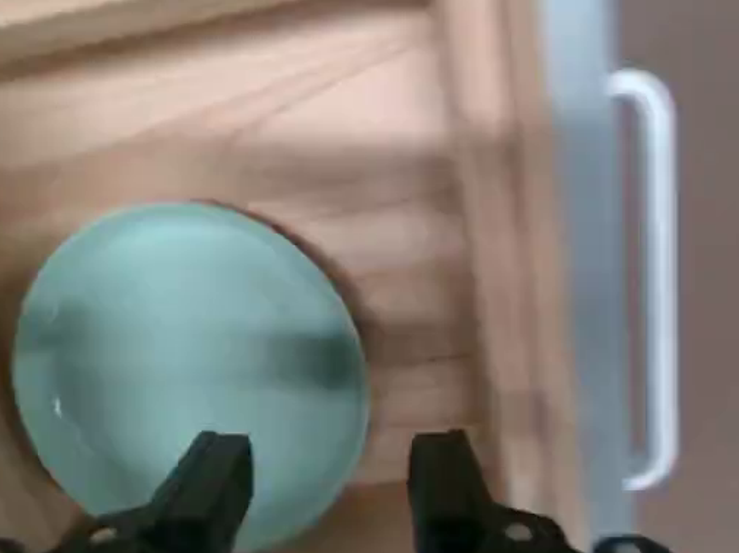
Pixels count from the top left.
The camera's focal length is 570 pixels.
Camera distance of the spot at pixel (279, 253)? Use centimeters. approx. 25.1 centimeters
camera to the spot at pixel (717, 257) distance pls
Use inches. approx. 18.0 inches
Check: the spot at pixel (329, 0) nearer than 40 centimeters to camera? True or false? true
